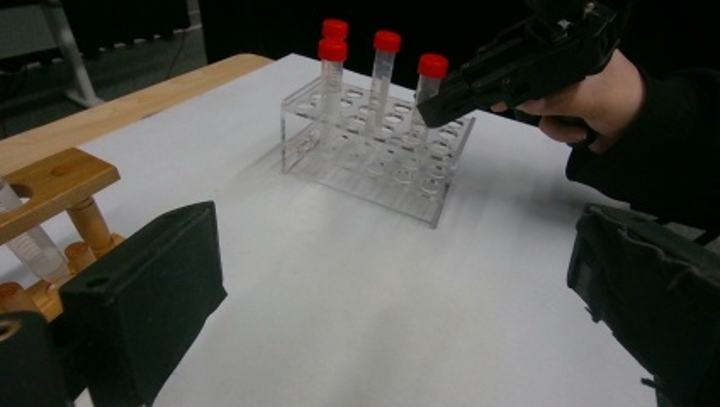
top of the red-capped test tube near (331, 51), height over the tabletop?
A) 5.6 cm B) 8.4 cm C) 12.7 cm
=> C
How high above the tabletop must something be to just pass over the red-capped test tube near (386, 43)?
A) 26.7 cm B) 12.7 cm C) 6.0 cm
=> B
